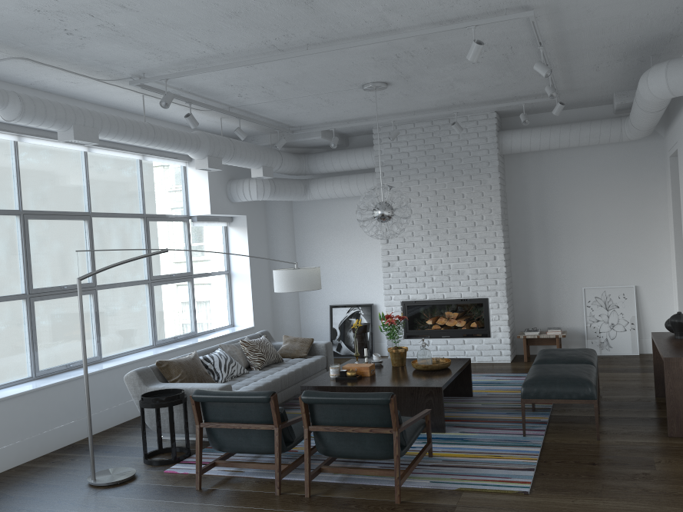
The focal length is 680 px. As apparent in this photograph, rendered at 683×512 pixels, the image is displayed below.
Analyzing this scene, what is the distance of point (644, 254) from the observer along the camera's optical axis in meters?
8.62

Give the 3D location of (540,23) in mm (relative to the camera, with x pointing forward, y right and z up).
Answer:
(5137, 1509, 1763)

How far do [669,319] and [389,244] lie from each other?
13.0ft

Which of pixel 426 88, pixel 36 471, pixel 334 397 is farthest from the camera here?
pixel 426 88

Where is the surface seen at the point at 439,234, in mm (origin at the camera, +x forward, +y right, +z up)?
(8965, 1288, 289)

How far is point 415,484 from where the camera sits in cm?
457

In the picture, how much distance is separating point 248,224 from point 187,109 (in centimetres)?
258

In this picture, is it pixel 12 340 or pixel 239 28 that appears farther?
pixel 12 340

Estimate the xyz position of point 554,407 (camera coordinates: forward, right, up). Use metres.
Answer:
(6.36, 2.00, -1.42)

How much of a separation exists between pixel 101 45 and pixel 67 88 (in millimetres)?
1376

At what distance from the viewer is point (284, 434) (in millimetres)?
4848

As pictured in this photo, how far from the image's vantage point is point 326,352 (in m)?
7.86

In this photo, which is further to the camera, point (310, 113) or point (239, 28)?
point (310, 113)

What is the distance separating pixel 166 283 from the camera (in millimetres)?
8334

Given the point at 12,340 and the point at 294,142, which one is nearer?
the point at 294,142

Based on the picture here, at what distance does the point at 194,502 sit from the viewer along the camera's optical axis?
15.0ft

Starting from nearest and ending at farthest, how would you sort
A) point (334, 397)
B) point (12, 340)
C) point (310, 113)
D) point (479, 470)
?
point (334, 397)
point (479, 470)
point (310, 113)
point (12, 340)

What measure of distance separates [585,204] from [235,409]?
19.5ft

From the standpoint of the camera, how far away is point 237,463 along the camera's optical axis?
495cm

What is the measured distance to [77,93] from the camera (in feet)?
21.0

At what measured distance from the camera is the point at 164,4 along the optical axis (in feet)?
14.0

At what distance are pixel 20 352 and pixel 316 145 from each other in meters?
14.6

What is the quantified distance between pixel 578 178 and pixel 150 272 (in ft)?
18.2
